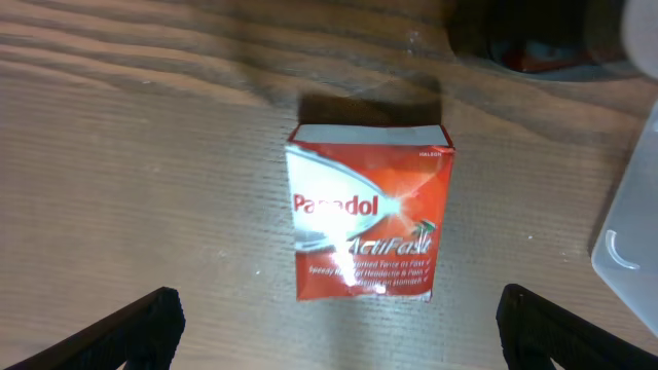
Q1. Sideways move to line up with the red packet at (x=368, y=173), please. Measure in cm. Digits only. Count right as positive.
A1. +1.6

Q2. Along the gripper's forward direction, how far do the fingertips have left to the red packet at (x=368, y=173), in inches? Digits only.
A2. 2.2

